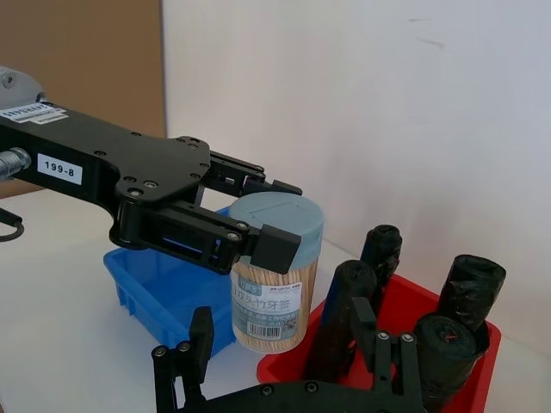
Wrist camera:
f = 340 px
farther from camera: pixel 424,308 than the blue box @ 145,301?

Yes

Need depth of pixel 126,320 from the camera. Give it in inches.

About 16.7 inches

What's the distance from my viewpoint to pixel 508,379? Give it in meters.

About 0.410 meters

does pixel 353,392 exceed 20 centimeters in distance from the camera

No

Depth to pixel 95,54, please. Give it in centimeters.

About 66.5 centimeters

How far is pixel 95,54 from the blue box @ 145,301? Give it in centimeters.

About 54.7 centimeters

